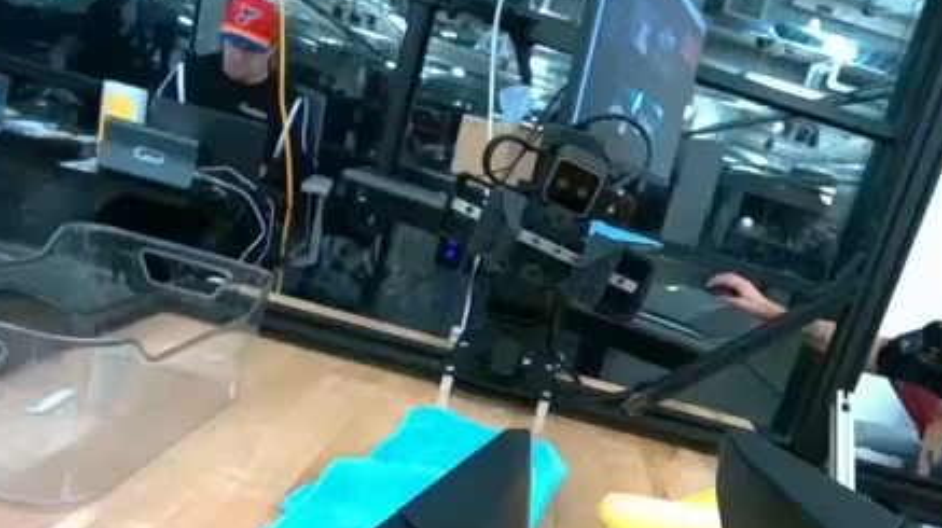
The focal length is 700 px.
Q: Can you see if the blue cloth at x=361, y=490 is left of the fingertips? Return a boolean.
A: True
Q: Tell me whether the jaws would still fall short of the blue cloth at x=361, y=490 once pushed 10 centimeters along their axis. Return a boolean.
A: True
